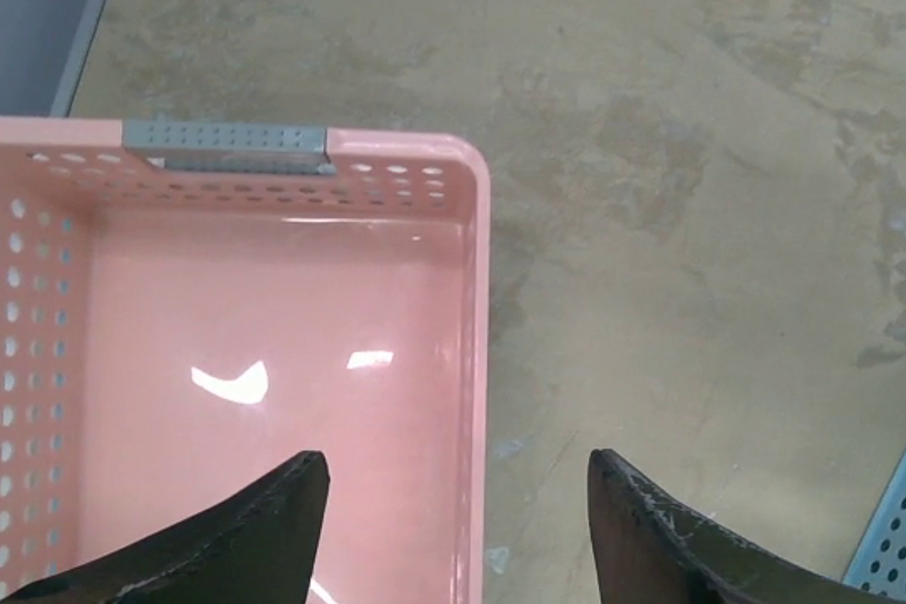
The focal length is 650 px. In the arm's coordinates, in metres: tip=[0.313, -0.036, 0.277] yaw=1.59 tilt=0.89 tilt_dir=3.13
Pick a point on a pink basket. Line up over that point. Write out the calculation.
Pink basket: at (192, 302)
Spot straight below the gripper: (458, 420)
Offset right in the picture ≈ -0.153 m
Offset up in the picture ≈ 0.067 m
Picture right, in the arm's axes = (cos(yaw), sin(yaw)) = (cos(1.59), sin(1.59)) = (-0.019, 1.000)
Picture up, in the arm's axes = (-sin(yaw), cos(yaw)) = (-1.000, -0.019)
Move = offset right × picture right + offset up × picture up = -0.153 × (-0.019, 1.000) + 0.067 × (-1.000, -0.019) = (-0.064, -0.154) m
New position = tip + move = (0.313, -0.036) + (-0.064, -0.154) = (0.249, -0.190) m
Distance to move = √((-0.064)² + (-0.154)²) = 0.167 m
Lined up before the move (within 0.02 m)? 0.167 ≥ 0.02, so no
